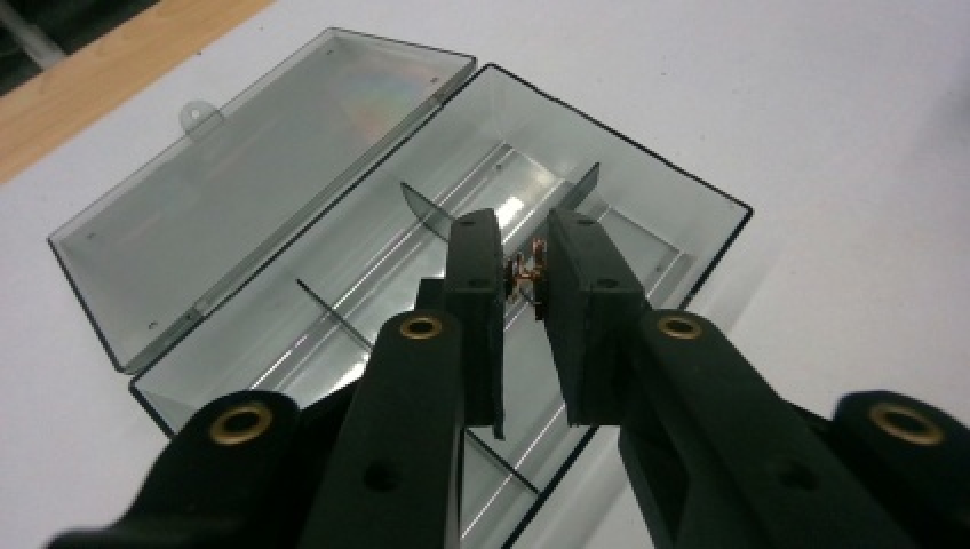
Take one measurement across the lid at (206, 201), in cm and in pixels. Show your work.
True size ≈ 21.0 cm
Opposite edges: (86, 310), (386, 39)
Size in pixels = √((386 - 86)² + (310 - 39)²) = 404 px
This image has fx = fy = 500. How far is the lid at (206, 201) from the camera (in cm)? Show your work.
Distance from the camera = focal length · true size / size in pixels = 500 · 21.0 / 404 = 26.0 cm
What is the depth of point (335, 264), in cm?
22.2
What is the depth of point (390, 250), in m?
0.23
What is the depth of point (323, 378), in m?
0.20
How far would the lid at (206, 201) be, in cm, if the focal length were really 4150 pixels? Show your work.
Distance from the camera = focal length · true size / size in pixels = 4150 · 21.0 / 404 = 215.7 cm
